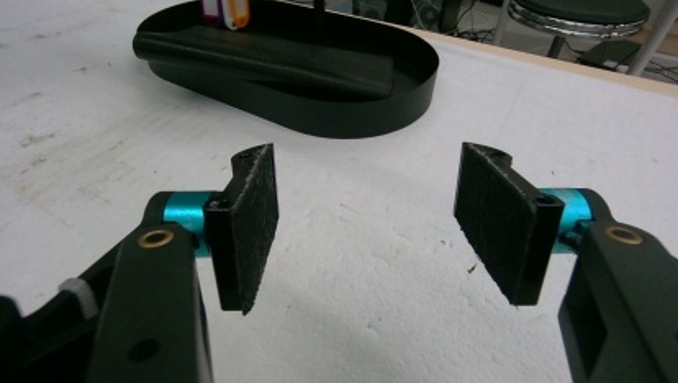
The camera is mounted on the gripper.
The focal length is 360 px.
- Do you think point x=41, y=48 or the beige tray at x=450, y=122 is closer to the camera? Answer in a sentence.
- I can't spot any beige tray.
- Tell me the distance from the viewpoint to point x=487, y=22. In mm, please. A rough figure will do. Answer in a sentence.
- It's about 2091 millimetres away.
- Checking: how far is the tray at x=352, y=100 from my camera right now? In mm, please. A rough figure will do. Answer in a sentence.
- The depth is 251 millimetres.
